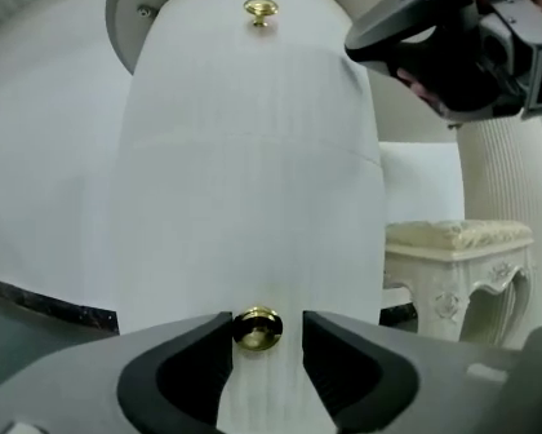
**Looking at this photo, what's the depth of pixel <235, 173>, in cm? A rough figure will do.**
12 centimeters

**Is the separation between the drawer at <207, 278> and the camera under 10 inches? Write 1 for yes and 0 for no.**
1

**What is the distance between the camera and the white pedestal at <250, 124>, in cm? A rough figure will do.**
12 centimeters

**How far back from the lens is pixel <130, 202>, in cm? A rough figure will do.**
12 centimeters

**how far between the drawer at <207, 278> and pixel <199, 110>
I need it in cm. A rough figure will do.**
11 centimeters

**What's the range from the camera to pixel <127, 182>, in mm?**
120 millimeters

